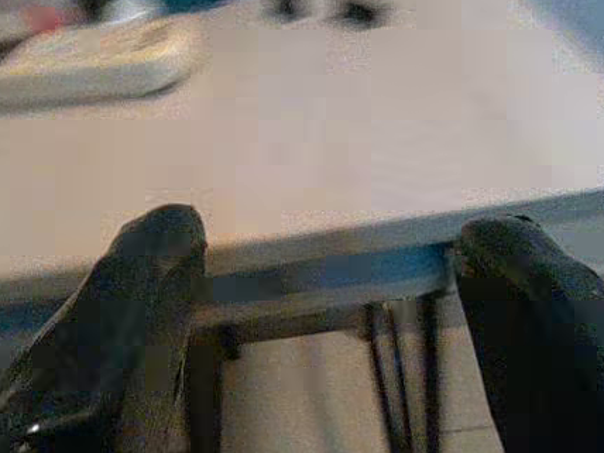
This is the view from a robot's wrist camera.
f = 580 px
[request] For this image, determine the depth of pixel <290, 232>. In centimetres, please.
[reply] Approximately 19.3 centimetres
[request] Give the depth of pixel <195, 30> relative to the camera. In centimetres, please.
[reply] Approximately 33.1 centimetres
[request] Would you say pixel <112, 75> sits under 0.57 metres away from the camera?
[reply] Yes
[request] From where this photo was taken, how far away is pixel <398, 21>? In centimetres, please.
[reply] Approximately 31.2 centimetres
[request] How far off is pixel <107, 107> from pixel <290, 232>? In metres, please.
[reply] Approximately 0.132 metres
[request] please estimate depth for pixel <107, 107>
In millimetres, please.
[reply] Approximately 271 millimetres
